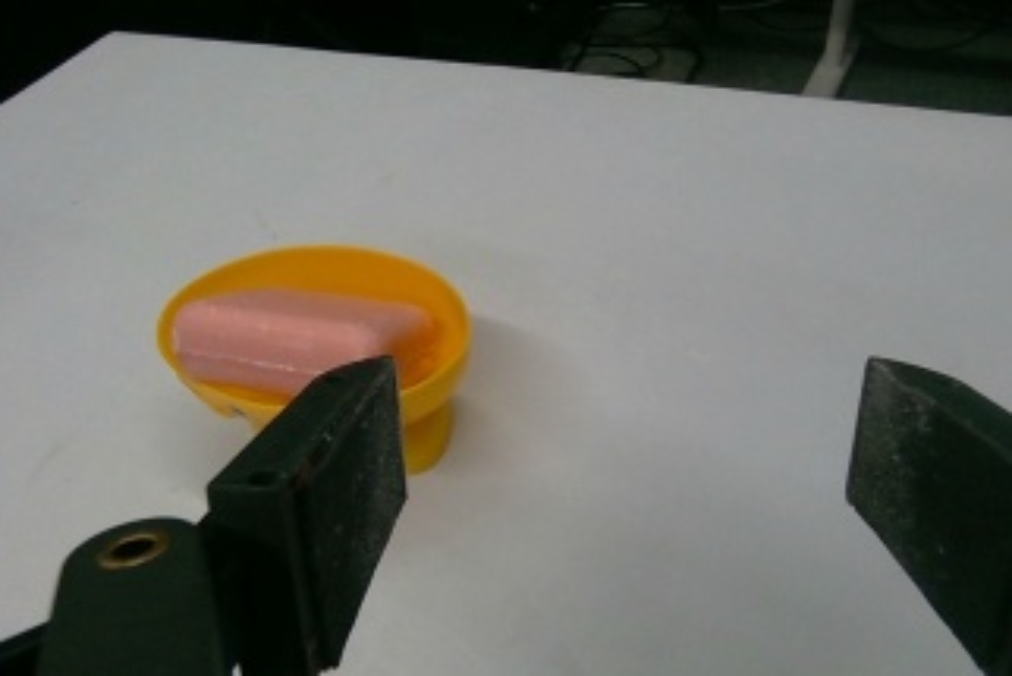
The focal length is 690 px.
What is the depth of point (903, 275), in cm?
29.4
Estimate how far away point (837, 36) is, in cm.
157.0
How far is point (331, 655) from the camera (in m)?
0.076
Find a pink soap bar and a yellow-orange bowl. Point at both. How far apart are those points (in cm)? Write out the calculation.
Pink soap bar: pixel (265, 338), depth ~ 22.2 cm
Yellow-orange bowl: pixel (353, 271), depth ~ 26.9 cm
Offset across the image ~ 3.2 cm
Depth offset = 26.9 - 22.2 = 4.7 cm
Straight-line distance = sqrt(offset across the image**2 + depth offset**2) = sqrt(3.2**2 + 4.7**2) = 5.7 cm
